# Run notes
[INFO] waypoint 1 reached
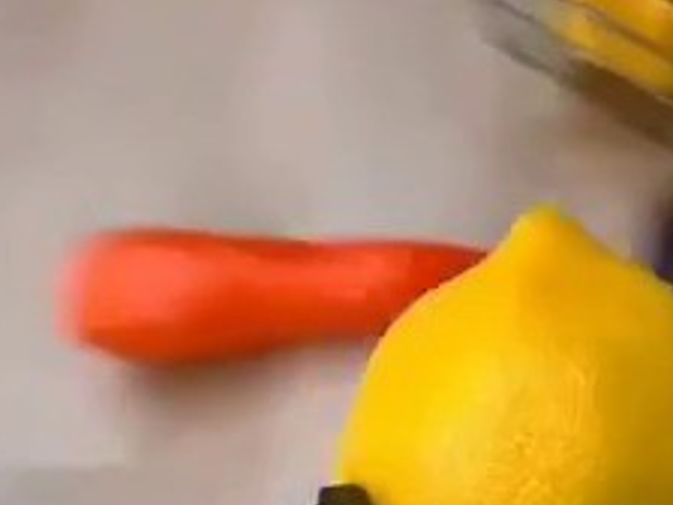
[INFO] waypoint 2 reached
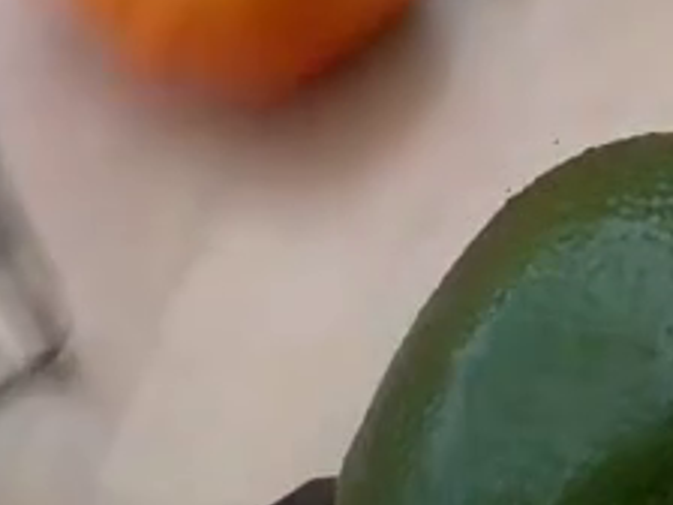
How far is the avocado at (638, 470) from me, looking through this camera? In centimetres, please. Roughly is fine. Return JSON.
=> {"estimate_cm": 7}
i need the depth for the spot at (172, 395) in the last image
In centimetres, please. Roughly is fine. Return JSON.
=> {"estimate_cm": 18}
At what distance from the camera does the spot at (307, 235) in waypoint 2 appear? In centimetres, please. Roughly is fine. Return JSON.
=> {"estimate_cm": 19}
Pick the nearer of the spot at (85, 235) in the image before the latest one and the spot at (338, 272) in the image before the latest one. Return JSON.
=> {"estimate": "spot at (338, 272) in the image before the latest one"}
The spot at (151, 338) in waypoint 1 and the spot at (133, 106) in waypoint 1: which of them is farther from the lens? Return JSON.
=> {"estimate": "spot at (133, 106) in waypoint 1"}
